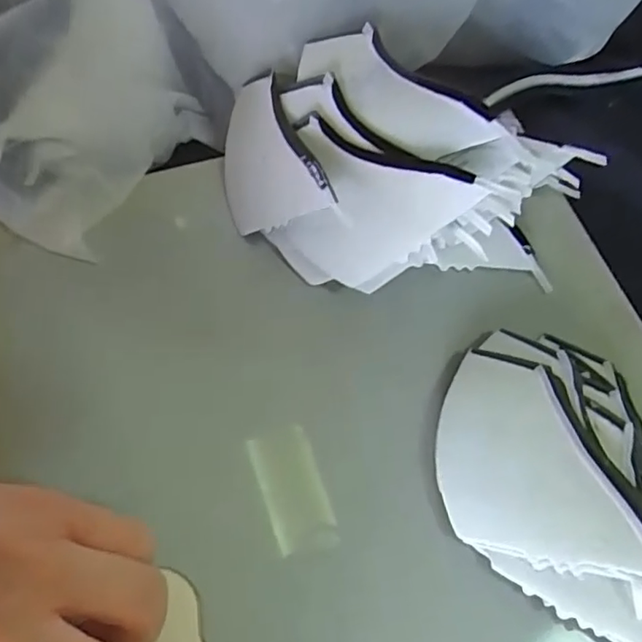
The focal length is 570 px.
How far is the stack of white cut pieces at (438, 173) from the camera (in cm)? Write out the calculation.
Edge pixels: (223, 157), (605, 157)
True span ≈ 16.8 cm
Apparent span = 605 − 223 = 382 px
Distance = focal length × true span ÷ apparent span = 570 × 16.8 ÷ 382 = 25.1 cm
